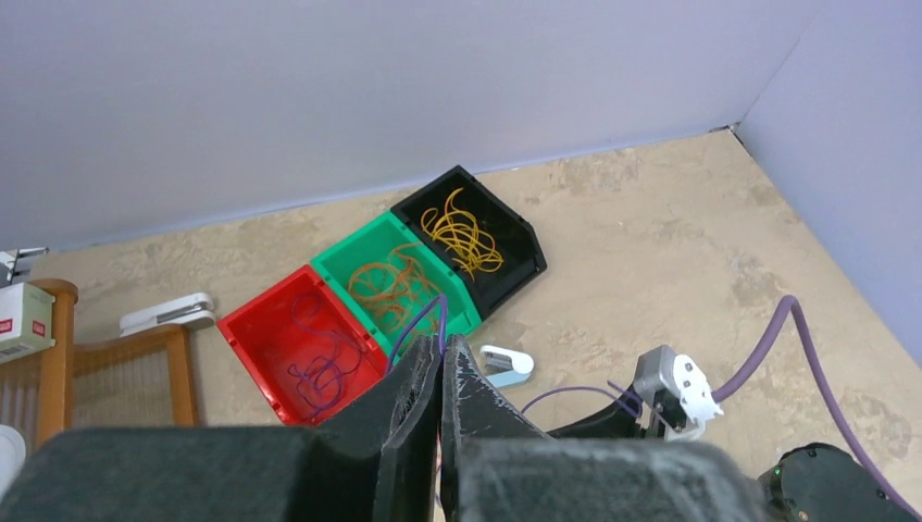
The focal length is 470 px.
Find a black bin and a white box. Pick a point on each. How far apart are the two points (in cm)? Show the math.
Black bin: pixel (490, 288), depth ~ 58.5 cm
White box: pixel (27, 301), depth ~ 39.9 cm
Gap in the image plane ~ 40.9 cm
Depth gap = 58.5 - 39.9 = 18.6 cm
Straight-line distance = sqrt(gap in the image plane**2 + depth gap**2) = sqrt(40.9**2 + 18.6**2) = 44.9 cm
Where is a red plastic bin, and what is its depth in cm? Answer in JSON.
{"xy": [293, 331], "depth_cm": 58.9}
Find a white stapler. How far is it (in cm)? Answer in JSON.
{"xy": [187, 310], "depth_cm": 57.4}
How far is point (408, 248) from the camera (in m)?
0.59
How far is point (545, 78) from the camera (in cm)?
63.4
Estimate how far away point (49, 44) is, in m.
0.43
